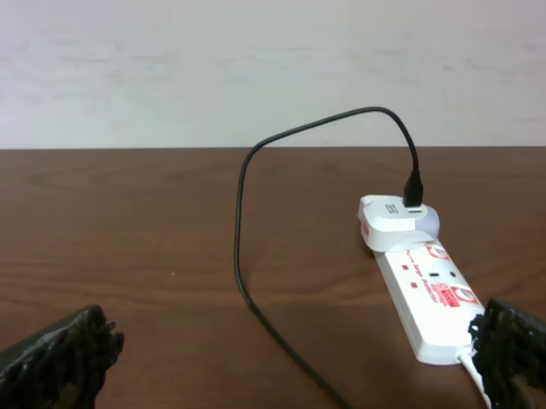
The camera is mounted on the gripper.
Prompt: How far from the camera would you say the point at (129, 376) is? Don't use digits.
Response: Twenty-six centimetres

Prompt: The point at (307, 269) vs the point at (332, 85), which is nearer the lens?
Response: The point at (307, 269)

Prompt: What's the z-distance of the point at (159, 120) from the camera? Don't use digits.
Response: Sixty centimetres

